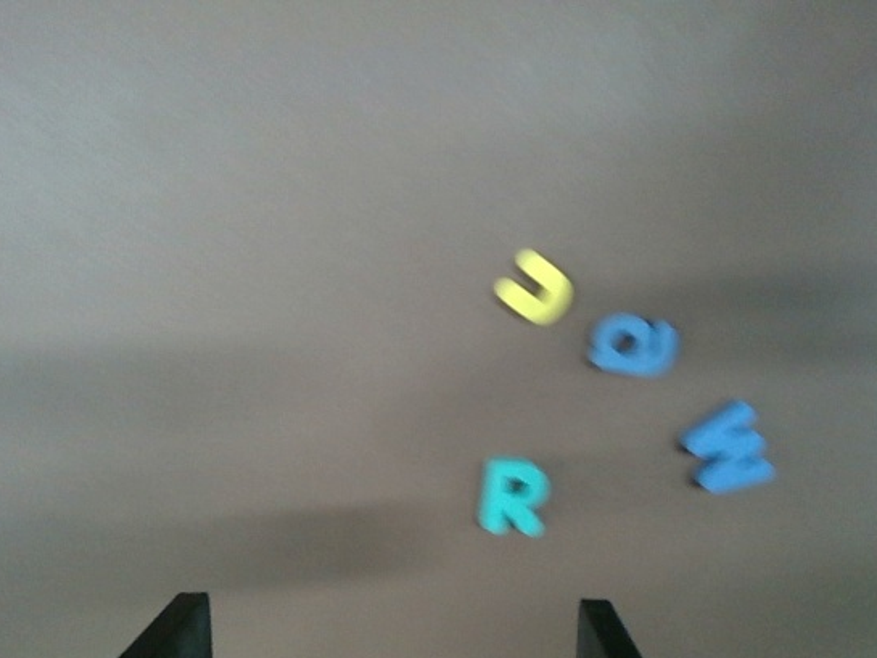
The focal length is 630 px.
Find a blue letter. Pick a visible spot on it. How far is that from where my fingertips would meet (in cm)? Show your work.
Where the fingertips would meet: pixel (395, 628), depth ≈ 16.4 cm
Blue letter: pixel (517, 486), depth ≈ 28.2 cm
Forward = object depth - fingertip depth = 28.2 - 16.4 = 11.8 cm
Right of the fingertips ≈ 4.8 cm
Down from the fingertips ≈ -2.0 cm
Distance = √(forward² + right² + down²) = √(11.8² + 4.8² + (-2.0)²) = 12.9 cm
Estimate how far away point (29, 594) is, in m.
0.285
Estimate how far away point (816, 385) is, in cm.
27.9
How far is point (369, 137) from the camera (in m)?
0.243
